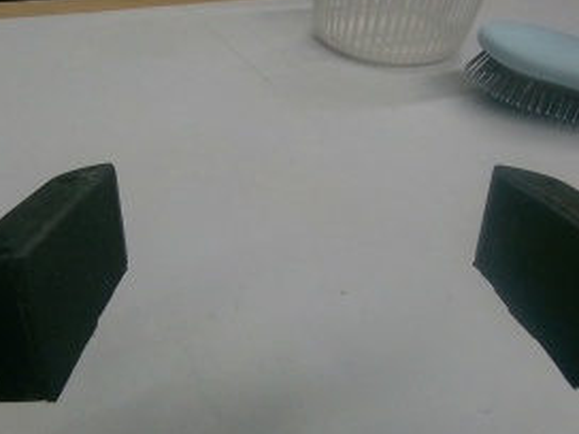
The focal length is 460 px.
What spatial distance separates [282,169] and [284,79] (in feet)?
0.335

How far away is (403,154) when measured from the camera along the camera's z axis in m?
0.260

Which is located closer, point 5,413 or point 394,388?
point 5,413

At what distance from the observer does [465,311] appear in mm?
181

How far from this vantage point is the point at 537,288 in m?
0.085

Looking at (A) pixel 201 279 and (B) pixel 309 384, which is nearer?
(B) pixel 309 384

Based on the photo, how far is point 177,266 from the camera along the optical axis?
18.1 cm

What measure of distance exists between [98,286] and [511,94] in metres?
0.304

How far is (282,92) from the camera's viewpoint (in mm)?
299

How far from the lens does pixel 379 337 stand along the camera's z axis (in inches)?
6.57

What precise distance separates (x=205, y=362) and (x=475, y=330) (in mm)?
101

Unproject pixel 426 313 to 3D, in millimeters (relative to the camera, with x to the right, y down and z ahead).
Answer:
(53, 37, 178)

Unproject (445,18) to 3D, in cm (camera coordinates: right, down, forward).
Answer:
(11.1, -14.1, 32.9)

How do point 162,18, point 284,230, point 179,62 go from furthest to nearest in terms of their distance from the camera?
1. point 162,18
2. point 179,62
3. point 284,230

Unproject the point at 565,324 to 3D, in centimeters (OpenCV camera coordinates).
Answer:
(4.7, 1.8, 7.9)

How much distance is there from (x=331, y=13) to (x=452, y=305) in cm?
24.4

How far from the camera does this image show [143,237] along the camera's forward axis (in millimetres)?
190

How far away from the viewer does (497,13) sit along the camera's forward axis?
0.478m

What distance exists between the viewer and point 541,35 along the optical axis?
319 millimetres

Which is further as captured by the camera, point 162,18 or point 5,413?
point 162,18

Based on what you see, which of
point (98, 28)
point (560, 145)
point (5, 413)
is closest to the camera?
point (5, 413)

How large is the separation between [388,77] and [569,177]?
138mm

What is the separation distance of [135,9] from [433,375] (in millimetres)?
366
